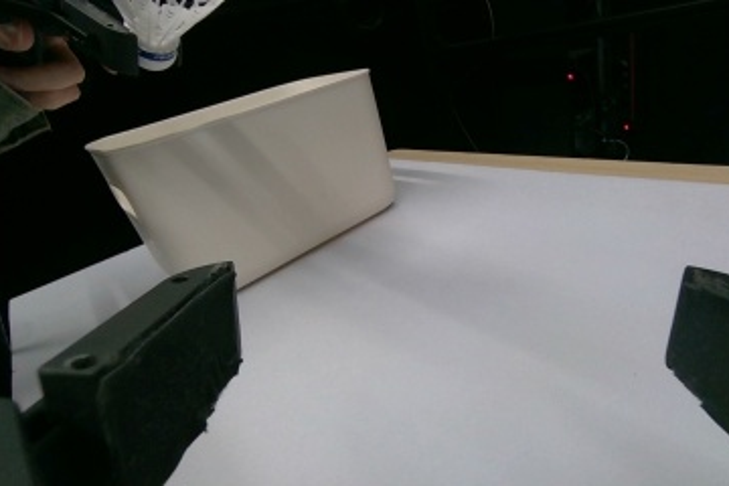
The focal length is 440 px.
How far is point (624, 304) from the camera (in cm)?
27.2
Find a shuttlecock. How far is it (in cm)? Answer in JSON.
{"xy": [167, 25], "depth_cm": 22.5}
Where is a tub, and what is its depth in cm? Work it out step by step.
Position in the image: (254, 187)
Edge pixels: (134, 224), (386, 149)
Size in pixels = sqrt((386 - 134)**2 + (224 - 149)**2) = 263 px
Actual size ~ 24.4 cm
Distance from the camera = focal length * actual size / size in pixels = 440 * 24.4 / 263 = 40.8 cm
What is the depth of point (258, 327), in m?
0.353
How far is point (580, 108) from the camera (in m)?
1.289
